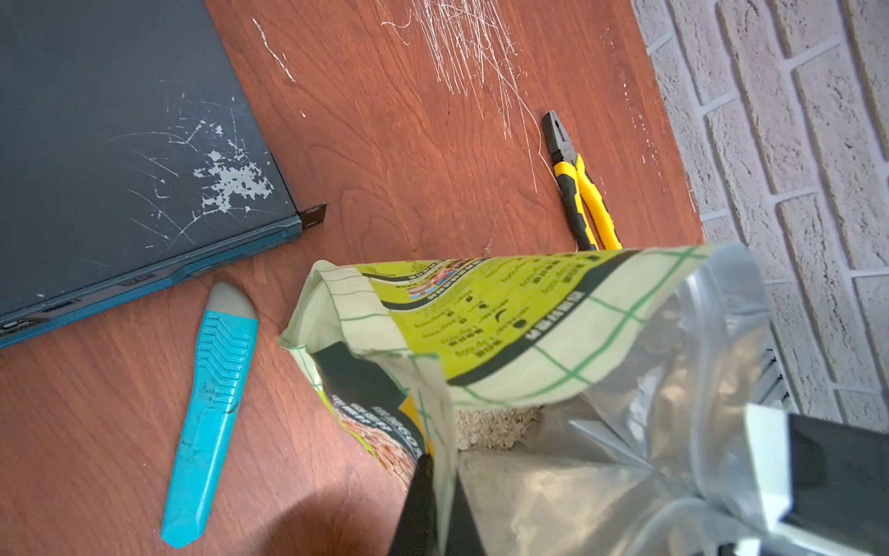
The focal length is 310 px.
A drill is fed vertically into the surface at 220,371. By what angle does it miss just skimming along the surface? 86 deg
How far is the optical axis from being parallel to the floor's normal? 25 deg
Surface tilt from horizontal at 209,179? 2 deg
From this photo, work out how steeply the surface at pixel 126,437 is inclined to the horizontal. 0 deg
